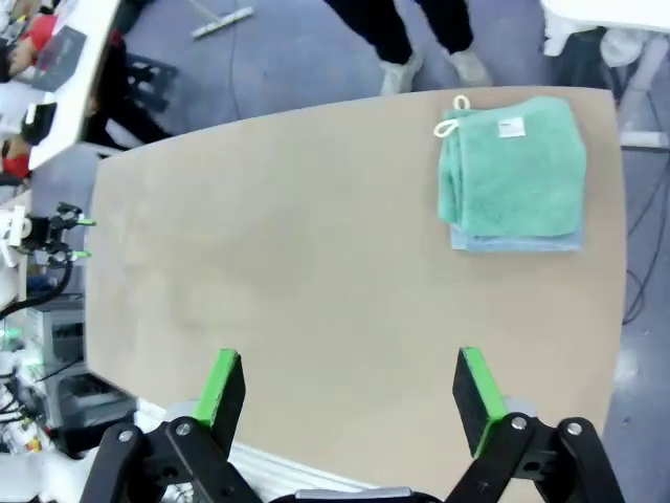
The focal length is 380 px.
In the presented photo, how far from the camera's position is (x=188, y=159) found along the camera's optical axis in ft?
2.40

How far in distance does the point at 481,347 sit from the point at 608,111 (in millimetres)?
371

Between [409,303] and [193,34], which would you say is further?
[193,34]

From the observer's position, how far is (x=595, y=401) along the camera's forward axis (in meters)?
0.39

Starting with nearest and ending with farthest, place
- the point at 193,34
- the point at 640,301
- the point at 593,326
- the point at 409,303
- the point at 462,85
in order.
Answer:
the point at 593,326
the point at 409,303
the point at 640,301
the point at 462,85
the point at 193,34

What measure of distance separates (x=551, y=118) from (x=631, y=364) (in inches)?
44.72

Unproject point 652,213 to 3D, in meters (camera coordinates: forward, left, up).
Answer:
(1.006, -1.130, 0.164)

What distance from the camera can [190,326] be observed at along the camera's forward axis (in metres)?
0.70

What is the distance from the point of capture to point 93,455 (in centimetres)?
70.7

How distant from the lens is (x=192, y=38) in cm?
213.7

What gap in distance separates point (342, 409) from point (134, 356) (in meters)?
0.54

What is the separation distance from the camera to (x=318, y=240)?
580 mm

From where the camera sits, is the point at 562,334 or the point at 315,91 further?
the point at 315,91

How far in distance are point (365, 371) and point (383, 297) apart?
0.11 meters

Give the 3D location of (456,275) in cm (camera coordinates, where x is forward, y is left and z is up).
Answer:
(48.4, -16.0, -2.1)

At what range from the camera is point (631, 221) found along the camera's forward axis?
3.434 ft

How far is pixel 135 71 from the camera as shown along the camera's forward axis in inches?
82.66

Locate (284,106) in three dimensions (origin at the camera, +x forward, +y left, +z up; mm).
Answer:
(1731, 252, 742)

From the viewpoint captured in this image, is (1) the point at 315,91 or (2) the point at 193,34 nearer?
(1) the point at 315,91

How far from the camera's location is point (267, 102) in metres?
1.78

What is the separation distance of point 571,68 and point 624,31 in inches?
9.76

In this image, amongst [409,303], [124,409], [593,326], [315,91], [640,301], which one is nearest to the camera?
[593,326]

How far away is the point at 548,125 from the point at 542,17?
1279 millimetres
